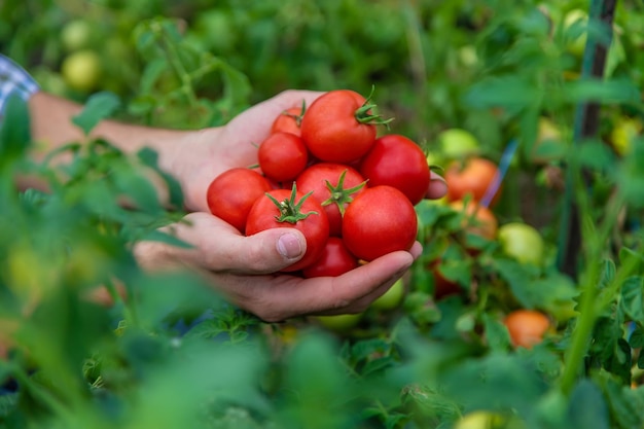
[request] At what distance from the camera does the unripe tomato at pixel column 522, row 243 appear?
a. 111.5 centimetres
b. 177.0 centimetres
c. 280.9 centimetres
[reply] a
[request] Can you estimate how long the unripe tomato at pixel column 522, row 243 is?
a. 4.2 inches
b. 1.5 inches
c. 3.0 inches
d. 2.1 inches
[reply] d
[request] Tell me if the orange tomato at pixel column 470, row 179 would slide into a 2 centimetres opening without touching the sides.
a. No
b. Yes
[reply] a
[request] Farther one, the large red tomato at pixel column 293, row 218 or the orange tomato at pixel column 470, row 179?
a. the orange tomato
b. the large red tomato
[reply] a
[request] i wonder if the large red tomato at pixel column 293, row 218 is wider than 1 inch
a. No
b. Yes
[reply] b
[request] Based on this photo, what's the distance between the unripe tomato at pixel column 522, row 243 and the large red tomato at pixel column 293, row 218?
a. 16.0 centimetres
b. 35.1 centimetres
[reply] b
